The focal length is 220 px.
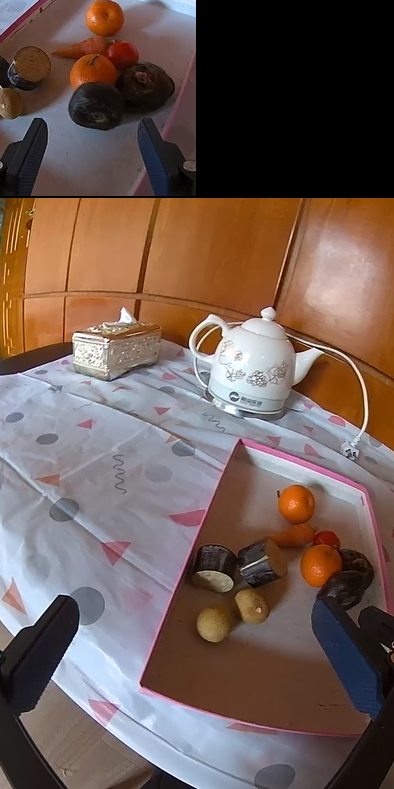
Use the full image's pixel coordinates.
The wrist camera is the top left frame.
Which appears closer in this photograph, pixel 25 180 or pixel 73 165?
pixel 25 180

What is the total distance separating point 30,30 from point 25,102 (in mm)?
96

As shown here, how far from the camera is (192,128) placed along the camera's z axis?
0.18 meters

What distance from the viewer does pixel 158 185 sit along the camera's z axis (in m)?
0.08

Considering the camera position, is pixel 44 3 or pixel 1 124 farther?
pixel 44 3

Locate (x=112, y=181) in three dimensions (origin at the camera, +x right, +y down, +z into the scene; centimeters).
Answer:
(1.1, 6.4, 16.1)

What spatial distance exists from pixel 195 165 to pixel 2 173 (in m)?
0.07

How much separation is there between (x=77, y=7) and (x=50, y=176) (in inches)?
8.20

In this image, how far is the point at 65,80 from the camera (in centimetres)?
21.2

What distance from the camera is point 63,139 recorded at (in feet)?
0.60

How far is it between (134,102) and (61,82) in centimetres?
7.6

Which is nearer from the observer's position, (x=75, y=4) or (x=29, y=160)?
(x=29, y=160)

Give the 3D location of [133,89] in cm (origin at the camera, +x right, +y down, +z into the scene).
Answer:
(2.8, -0.6, 17.4)

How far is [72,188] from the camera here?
16.1 cm

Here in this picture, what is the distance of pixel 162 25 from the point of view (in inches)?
9.43

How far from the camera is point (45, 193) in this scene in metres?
0.16

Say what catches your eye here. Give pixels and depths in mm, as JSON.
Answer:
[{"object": "small red fruit", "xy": [123, 54], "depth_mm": 194}, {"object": "pink-rimmed tray", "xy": [10, 36], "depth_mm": 227}, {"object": "carrot", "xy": [83, 47], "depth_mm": 213}]

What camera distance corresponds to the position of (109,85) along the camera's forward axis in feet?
0.53
